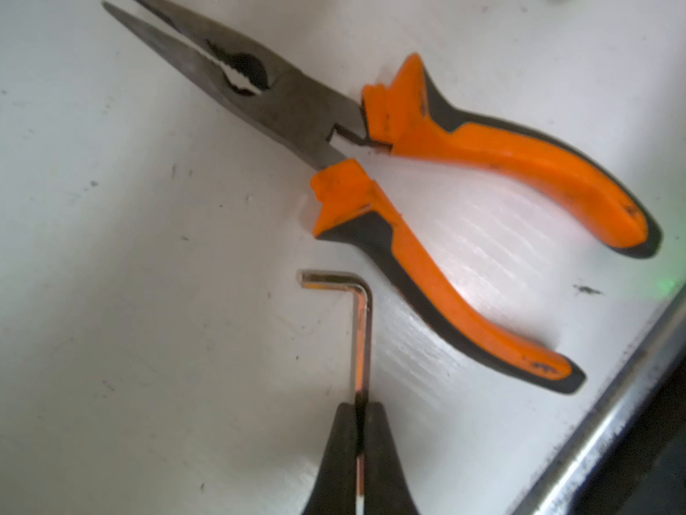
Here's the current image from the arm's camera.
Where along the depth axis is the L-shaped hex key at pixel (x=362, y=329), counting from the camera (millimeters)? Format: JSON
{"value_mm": 95}
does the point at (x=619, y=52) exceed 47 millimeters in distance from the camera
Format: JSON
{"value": true}
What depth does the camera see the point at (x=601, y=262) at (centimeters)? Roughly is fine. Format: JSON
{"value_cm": 9}
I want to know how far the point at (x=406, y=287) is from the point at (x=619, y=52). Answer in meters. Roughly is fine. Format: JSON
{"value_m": 0.10}
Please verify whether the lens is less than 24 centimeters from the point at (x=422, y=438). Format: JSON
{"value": true}
